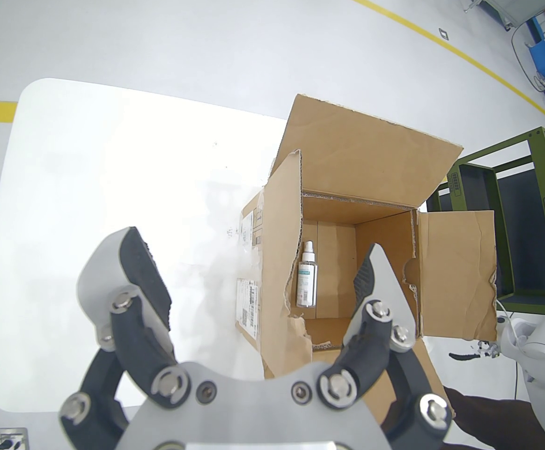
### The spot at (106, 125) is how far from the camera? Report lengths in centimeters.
about 40.1 cm

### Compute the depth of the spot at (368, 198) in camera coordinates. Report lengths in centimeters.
about 39.3 cm

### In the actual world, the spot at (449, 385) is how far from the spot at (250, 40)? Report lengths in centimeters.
about 253.6 cm

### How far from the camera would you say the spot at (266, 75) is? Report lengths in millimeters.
about 1303 mm

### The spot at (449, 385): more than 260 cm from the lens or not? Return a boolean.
false

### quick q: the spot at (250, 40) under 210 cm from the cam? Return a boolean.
true

